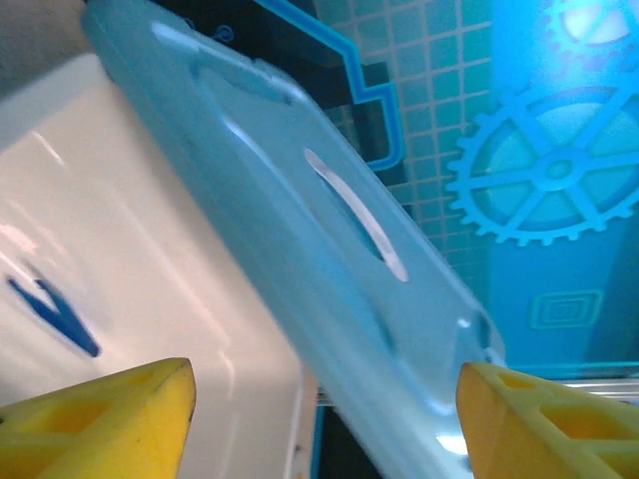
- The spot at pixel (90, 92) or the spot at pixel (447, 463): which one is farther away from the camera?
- Comparing the spot at pixel (90, 92) with the spot at pixel (447, 463), the object at greater depth is the spot at pixel (90, 92).
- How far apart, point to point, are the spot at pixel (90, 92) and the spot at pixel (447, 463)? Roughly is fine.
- The distance from the spot at pixel (90, 92) to the spot at pixel (447, 463) is 250 mm.
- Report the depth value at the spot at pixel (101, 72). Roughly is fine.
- From where the picture was taken, the spot at pixel (101, 72) is about 193 mm away.
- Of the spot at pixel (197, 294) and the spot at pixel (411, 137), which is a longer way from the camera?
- Of the spot at pixel (197, 294) and the spot at pixel (411, 137), the one sitting further away is the spot at pixel (411, 137).
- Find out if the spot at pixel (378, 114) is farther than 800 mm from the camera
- No.
